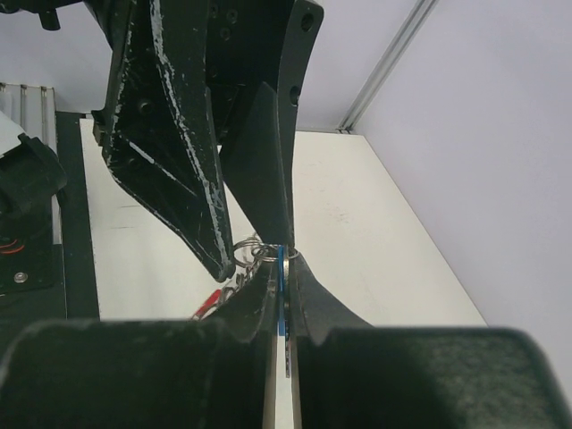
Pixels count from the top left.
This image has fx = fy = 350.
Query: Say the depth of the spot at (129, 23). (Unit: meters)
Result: The camera is 0.126 m from the spot at (129, 23).
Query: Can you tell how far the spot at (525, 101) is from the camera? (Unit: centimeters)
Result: 62.5 cm or so.
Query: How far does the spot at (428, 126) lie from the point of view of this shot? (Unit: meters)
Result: 0.803 m or so.
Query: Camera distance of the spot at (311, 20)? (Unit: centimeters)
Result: It's 16.2 cm away.
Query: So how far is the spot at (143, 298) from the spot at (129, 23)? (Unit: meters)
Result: About 0.427 m.
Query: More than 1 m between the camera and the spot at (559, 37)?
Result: no
